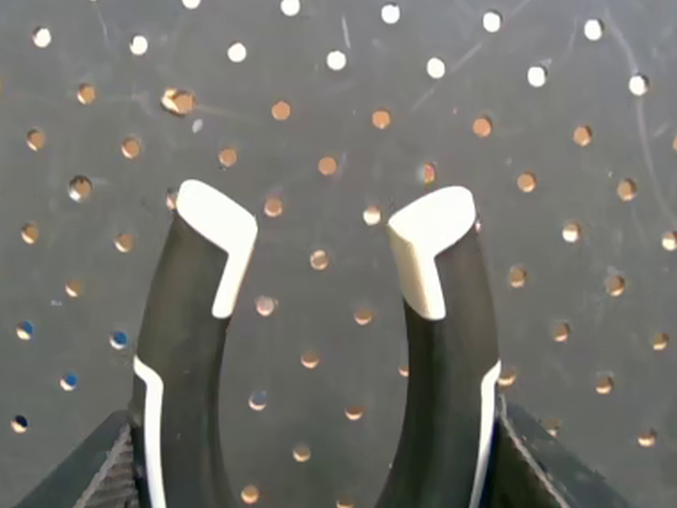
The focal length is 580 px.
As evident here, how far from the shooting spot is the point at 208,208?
0.08 m

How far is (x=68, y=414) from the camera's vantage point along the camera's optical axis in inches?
6.01

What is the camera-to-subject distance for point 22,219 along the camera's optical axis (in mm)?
145

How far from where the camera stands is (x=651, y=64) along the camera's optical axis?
14.7 centimetres

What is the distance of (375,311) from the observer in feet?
0.50

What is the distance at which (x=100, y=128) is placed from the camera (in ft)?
0.47

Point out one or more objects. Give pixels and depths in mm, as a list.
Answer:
- pliers (183, 357): 83 mm
- pegboard (667, 125): 149 mm

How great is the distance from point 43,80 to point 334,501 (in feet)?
0.45

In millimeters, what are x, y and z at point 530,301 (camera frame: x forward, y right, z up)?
(153, 49, -12)

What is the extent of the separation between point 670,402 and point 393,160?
0.10 meters

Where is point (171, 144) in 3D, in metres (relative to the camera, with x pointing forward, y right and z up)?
(0.145, -0.043, 0.028)

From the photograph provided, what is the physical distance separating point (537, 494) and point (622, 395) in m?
0.10

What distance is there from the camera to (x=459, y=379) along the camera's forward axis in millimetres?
89

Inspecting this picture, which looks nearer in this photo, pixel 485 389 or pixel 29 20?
pixel 485 389

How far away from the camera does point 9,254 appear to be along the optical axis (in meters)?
0.15

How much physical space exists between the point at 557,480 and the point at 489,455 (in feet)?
0.04

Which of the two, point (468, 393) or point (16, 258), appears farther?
point (16, 258)

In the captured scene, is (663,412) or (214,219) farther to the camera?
(663,412)
